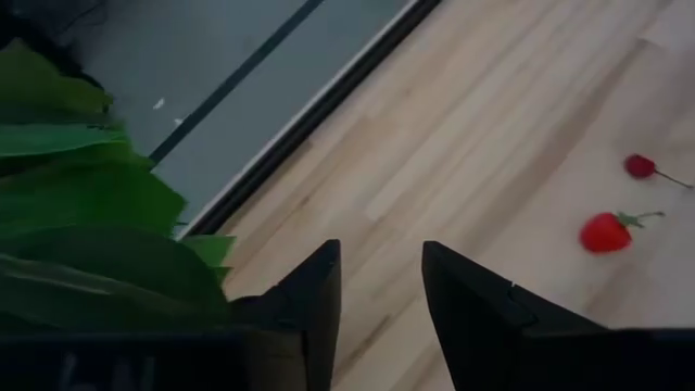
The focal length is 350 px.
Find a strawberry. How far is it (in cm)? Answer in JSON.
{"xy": [604, 235], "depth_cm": 35.9}
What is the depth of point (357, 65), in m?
0.492
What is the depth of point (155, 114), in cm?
161.1
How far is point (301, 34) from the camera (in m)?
1.646
